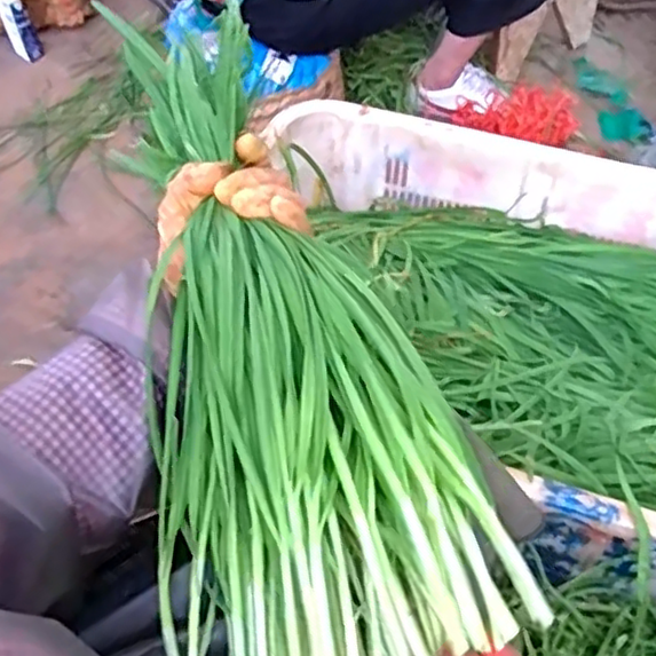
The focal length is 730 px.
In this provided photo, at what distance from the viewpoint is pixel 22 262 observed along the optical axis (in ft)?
4.119

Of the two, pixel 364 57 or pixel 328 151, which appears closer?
pixel 328 151

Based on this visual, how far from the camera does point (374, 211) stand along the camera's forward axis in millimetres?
1029

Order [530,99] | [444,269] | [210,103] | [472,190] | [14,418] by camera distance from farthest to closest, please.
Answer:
[530,99] → [472,190] → [444,269] → [210,103] → [14,418]

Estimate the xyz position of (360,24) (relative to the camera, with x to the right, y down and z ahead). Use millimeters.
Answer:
(51, -478, 1182)

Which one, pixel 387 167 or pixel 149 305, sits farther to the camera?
pixel 387 167

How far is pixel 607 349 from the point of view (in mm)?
767

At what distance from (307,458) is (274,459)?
0.060 ft

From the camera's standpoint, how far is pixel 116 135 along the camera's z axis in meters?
1.432

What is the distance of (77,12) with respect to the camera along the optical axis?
1613 millimetres

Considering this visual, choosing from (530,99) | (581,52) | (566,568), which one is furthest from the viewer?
(581,52)

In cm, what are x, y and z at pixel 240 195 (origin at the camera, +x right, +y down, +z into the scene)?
(-5.4, -8.2, 45.8)

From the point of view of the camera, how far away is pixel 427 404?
0.381 meters

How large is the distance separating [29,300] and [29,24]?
0.648m

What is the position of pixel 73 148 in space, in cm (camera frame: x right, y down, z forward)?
(-49.3, -34.8, 145.4)

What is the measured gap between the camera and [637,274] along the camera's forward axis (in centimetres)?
82.9

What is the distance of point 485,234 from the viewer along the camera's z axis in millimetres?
930

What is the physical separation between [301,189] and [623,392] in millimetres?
522

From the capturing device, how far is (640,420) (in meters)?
0.673

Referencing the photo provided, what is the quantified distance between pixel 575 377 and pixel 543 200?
0.304m

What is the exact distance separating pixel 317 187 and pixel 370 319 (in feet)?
2.148

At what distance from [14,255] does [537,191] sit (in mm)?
863

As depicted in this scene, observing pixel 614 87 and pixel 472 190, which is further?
pixel 614 87
